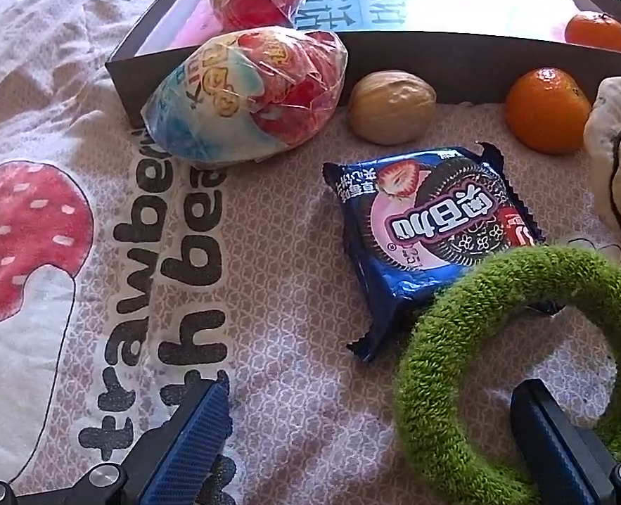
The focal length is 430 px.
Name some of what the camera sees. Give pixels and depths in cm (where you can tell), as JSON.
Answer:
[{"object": "printed film bag", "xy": [247, 96]}, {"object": "blue cookie packet", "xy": [430, 237], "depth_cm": 12.3}, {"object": "bedsheet", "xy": [268, 321], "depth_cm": 13.5}, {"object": "walnut", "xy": [392, 105], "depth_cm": 15.2}, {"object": "green fuzzy ring", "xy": [534, 378]}]

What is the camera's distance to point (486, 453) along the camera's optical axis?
0.333 ft

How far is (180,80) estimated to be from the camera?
13.8 centimetres

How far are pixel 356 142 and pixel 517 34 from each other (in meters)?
0.148

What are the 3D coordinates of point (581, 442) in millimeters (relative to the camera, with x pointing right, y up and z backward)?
(57, -41, -73)

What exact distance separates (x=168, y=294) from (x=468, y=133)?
0.134 meters

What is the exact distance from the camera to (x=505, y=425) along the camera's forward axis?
10.6 cm

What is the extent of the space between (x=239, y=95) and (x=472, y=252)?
0.287 ft

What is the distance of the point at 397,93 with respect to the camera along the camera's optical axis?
0.498 ft

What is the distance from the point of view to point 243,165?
16.5 centimetres

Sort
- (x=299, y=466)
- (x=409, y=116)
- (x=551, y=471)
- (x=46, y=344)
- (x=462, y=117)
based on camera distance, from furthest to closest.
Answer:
(x=462, y=117)
(x=409, y=116)
(x=46, y=344)
(x=299, y=466)
(x=551, y=471)

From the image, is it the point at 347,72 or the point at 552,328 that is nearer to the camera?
the point at 552,328

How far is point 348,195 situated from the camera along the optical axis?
13.1cm

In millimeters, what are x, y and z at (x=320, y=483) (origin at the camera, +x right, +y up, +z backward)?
(1, -61, -104)

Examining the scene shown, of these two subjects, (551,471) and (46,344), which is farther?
(46,344)

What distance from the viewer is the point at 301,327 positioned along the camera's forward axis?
0.436 ft

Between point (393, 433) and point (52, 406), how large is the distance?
0.108 meters

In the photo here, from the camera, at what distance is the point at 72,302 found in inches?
5.45
